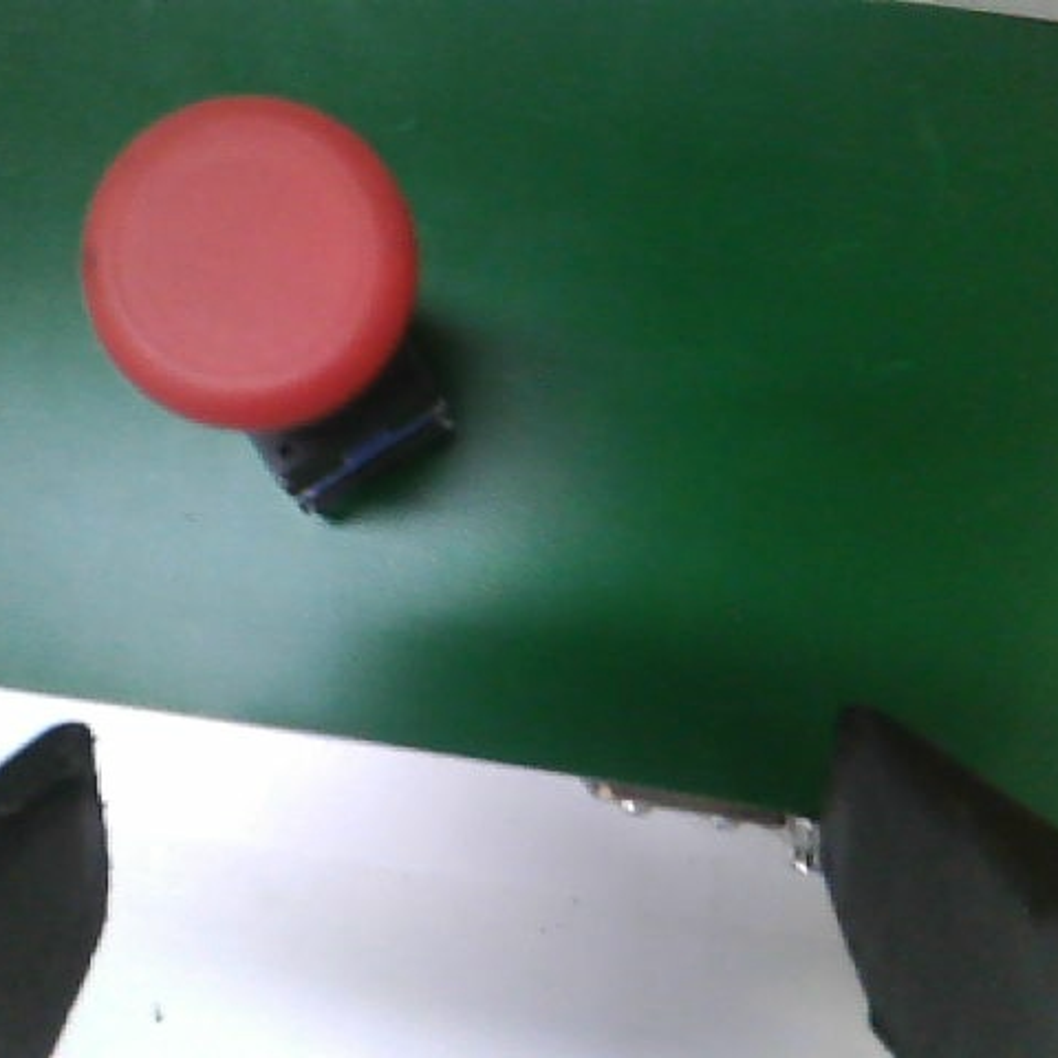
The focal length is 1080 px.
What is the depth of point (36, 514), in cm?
19.4
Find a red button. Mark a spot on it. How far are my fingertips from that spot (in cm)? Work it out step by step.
Where the fingertips would meet: at (488, 801), depth ≈ 11.7 cm
Red button: at (250, 270), depth ≈ 11.6 cm
Ahead = object depth - fingertip depth = 11.6 - 11.7 = -0.1 cm
Right of the fingertips ≈ -2.6 cm
Down from the fingertips ≈ -5.7 cm
Total distance = sqrt(ahead^2 + right^2 + down^2) = sqrt((-0.1)^2 + (-2.6)^2 + (-5.7)^2) = 6.3 cm
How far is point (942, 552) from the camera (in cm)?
19.4
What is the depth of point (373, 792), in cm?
25.7
